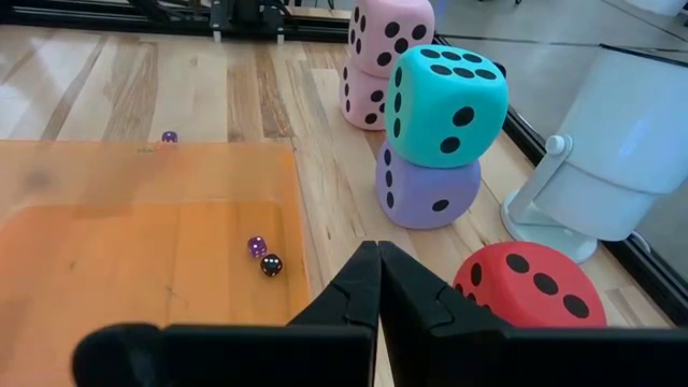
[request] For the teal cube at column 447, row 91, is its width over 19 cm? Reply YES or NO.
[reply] NO.
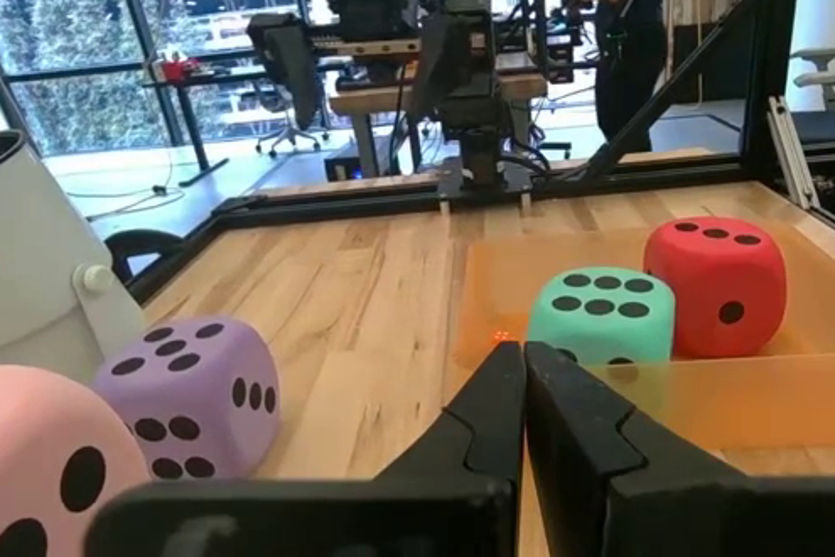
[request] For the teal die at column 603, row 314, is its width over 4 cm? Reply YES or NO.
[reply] YES.
